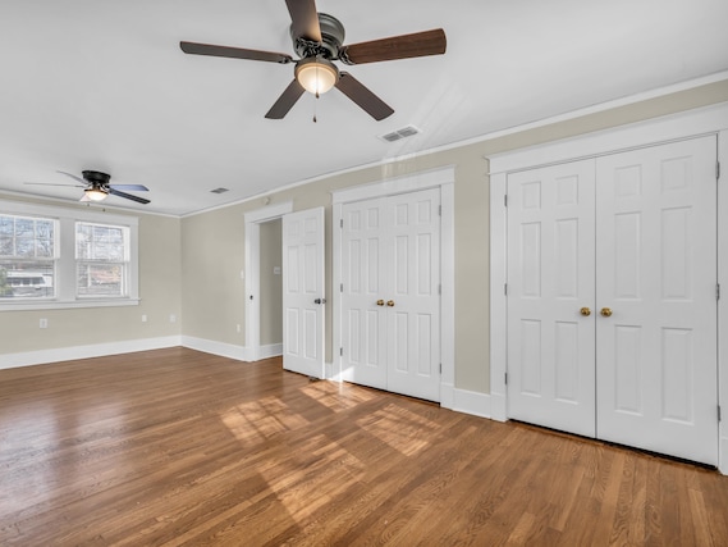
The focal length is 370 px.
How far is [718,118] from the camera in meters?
2.44

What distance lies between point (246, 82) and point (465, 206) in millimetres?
2087

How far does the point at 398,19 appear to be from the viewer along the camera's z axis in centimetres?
188

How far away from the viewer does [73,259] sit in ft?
18.1

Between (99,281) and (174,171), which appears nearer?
(174,171)

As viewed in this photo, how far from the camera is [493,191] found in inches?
129

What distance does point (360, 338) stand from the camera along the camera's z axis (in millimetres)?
4229

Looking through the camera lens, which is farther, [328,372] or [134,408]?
[328,372]

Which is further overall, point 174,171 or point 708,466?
point 174,171

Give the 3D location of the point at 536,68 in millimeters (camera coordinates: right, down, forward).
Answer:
(1053, -1254, 2339)

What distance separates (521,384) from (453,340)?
663 mm

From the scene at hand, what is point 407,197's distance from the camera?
3848 millimetres

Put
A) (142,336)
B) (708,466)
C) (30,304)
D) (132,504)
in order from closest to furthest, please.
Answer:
(132,504) → (708,466) → (30,304) → (142,336)

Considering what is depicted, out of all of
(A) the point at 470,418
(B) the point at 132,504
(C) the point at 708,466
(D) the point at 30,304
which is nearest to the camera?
(B) the point at 132,504

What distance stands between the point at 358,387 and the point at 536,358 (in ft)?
6.27

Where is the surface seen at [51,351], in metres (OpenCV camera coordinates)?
(-4.66, 1.16, 5.34)

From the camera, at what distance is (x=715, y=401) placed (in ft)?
8.09

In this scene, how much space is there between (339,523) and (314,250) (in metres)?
3.18

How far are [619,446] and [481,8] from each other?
2.97 metres

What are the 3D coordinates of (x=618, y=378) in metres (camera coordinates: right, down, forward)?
(1.83, 0.76, 2.78)

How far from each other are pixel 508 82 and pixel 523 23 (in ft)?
1.89

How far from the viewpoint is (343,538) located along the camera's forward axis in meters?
1.75

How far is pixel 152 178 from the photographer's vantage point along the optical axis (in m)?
4.47
